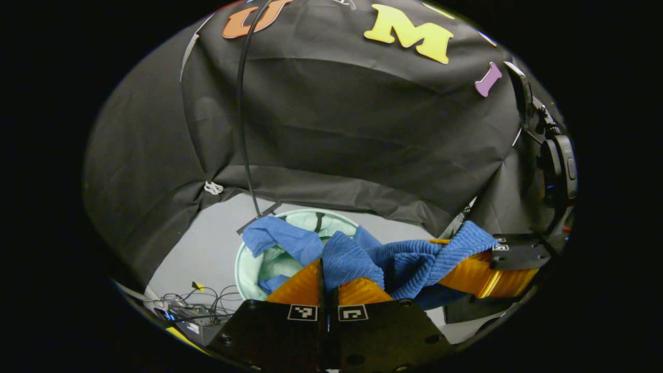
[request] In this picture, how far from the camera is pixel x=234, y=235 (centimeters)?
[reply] About 69.3 centimeters
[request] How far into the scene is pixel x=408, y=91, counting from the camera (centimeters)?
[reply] About 45.8 centimeters
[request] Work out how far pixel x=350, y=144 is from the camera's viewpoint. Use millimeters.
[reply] About 679 millimeters
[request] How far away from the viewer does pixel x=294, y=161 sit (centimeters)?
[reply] About 76.5 centimeters
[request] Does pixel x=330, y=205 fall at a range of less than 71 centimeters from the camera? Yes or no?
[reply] No
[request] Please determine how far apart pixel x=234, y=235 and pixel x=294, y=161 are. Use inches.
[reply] About 20.5 inches
